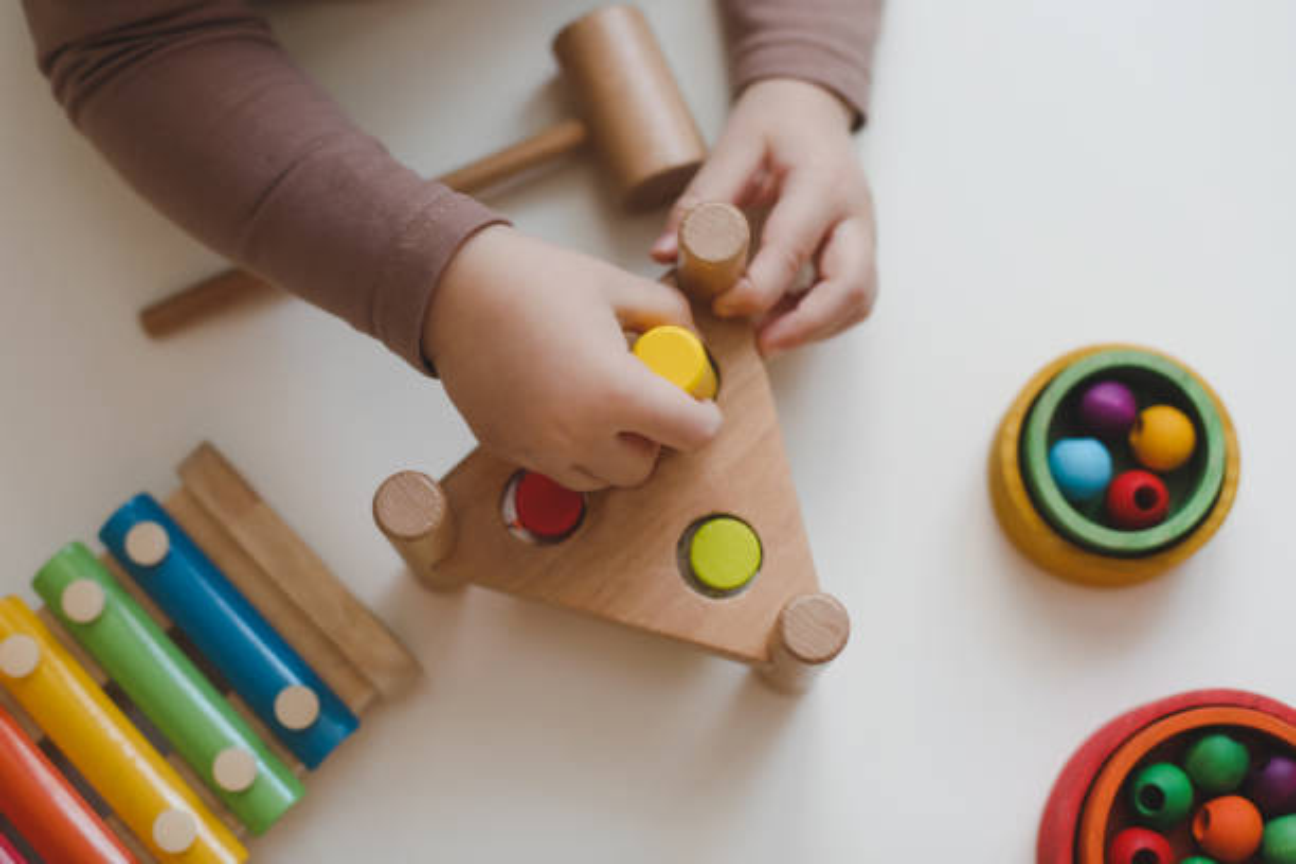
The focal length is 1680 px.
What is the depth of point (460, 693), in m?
0.622
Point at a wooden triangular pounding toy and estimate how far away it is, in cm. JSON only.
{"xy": [661, 526], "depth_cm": 57.7}
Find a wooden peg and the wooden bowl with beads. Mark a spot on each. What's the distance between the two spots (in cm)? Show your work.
Wooden peg: at (418, 526), depth ≈ 54.9 cm
Wooden bowl with beads: at (1087, 526), depth ≈ 59.9 cm
Difference in the image plane ≈ 23.2 cm
Depth difference = 59.9 - 54.9 = 5.0 cm
Straight-line distance = sqrt(difference in the image plane^2 + depth difference^2) = sqrt(23.2^2 + 5.0^2) = 23.7 cm
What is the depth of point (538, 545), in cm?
57.8
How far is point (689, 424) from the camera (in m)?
0.554
